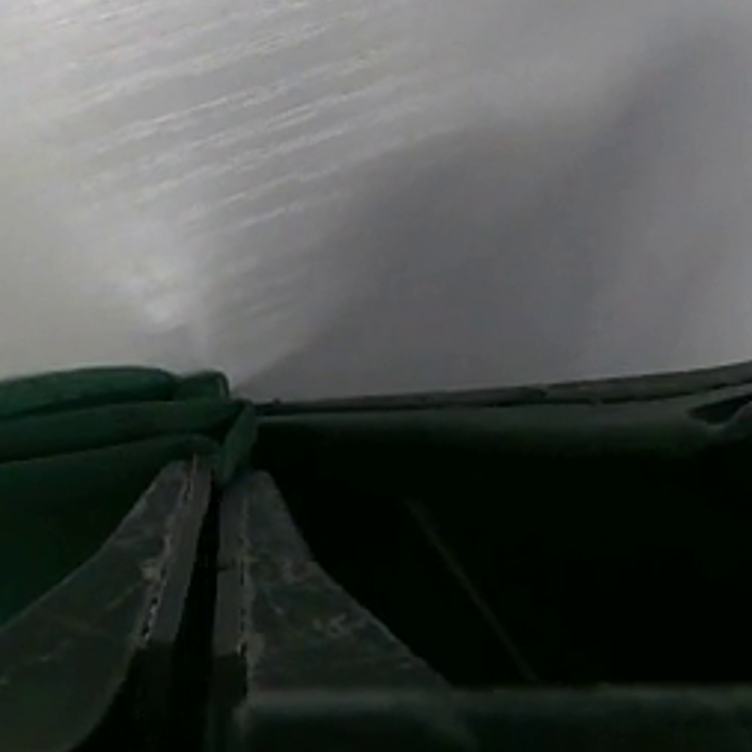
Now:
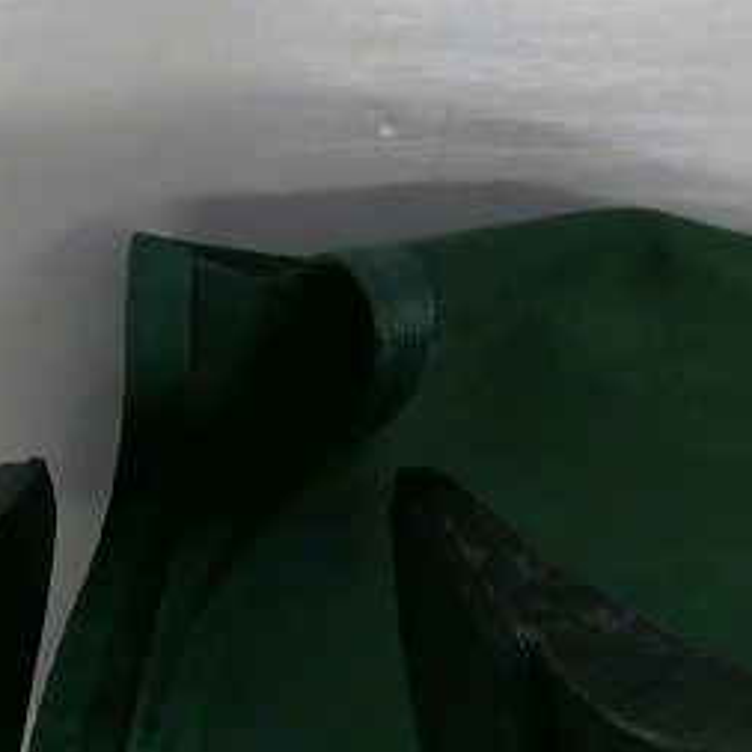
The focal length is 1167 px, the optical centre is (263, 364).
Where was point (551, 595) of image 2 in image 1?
on the gripper
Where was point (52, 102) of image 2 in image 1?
out of view
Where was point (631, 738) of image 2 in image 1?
on the gripper
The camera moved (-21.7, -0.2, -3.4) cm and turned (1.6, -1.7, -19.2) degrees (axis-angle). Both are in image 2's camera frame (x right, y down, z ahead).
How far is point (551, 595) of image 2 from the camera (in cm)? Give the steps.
In image 1: it moves with the camera, so can't triangulate
Depth by eye ≈ 9.9 cm
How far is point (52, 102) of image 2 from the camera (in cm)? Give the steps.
In image 1: out of view, so can't triangulate
Depth by eye ≈ 14.7 cm
